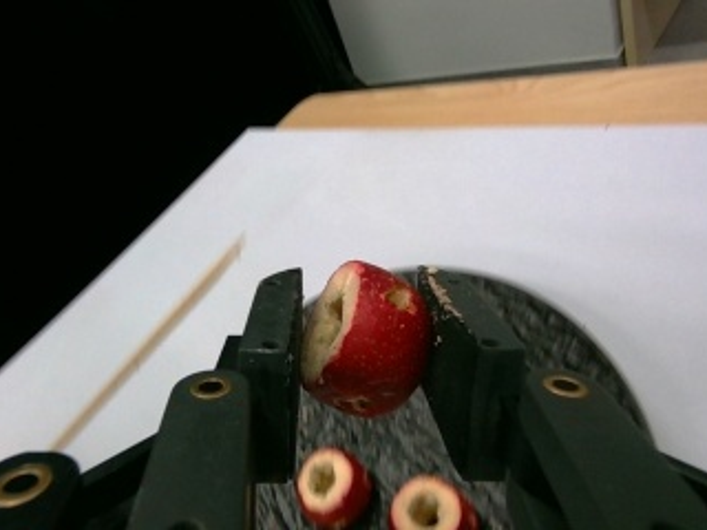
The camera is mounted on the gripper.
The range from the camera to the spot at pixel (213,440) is 55 mm.
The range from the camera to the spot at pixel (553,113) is 363 mm.
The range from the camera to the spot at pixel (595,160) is 297 mm.
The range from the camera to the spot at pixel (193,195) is 561 mm.
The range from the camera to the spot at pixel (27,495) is 51 mm.
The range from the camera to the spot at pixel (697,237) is 233 mm.
